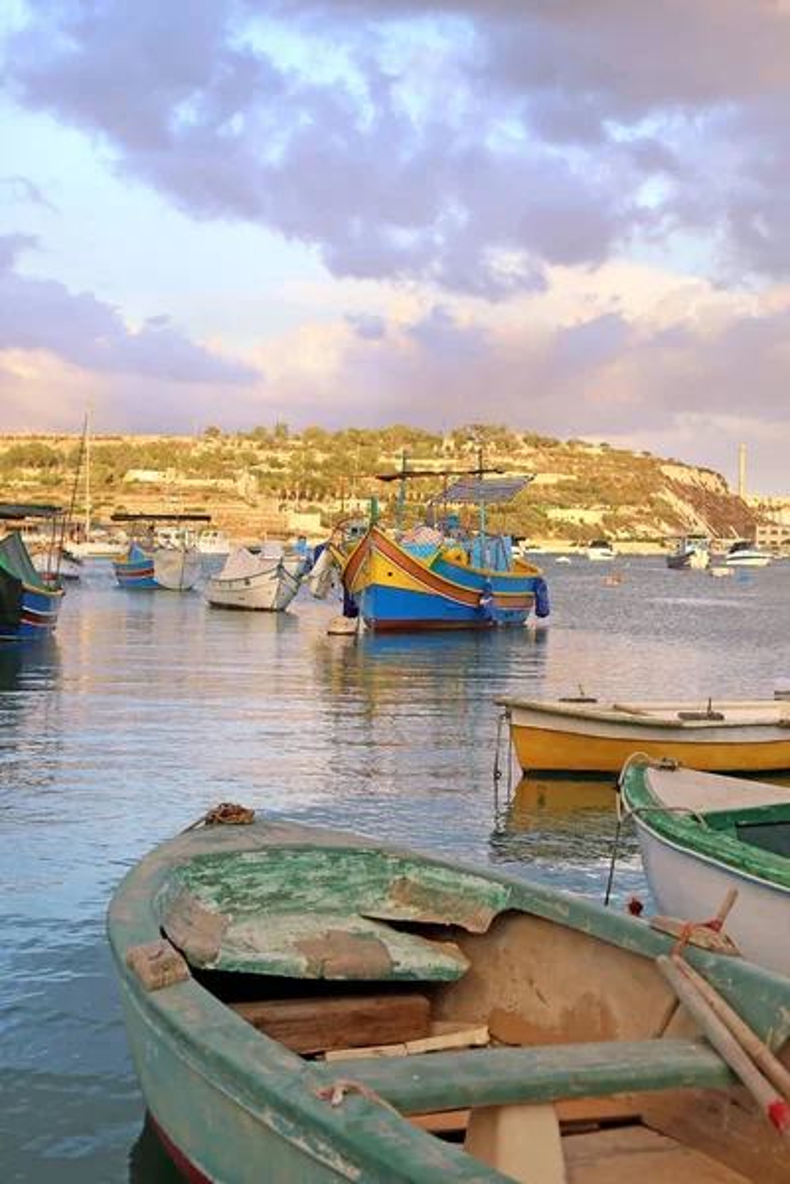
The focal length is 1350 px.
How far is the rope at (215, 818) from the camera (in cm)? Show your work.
Edge pixels: (183, 829), (254, 822)
Actual size: about 36.6 cm
Apparent size = sqrt((254 - 183)^2 + (829 - 822)^2) = 71 px
Distance = focal length * actual size / apparent size = 1350 * 36.6 / 71 = 695.9 cm
